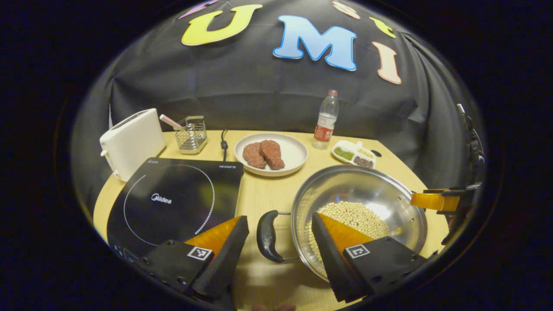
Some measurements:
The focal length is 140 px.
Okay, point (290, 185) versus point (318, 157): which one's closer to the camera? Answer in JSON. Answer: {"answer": "point (290, 185)"}
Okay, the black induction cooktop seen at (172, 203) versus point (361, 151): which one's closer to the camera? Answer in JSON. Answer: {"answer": "black induction cooktop seen at (172, 203)"}
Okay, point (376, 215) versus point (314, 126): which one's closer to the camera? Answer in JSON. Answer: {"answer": "point (376, 215)"}
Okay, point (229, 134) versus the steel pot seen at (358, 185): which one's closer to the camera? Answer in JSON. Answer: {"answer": "steel pot seen at (358, 185)"}
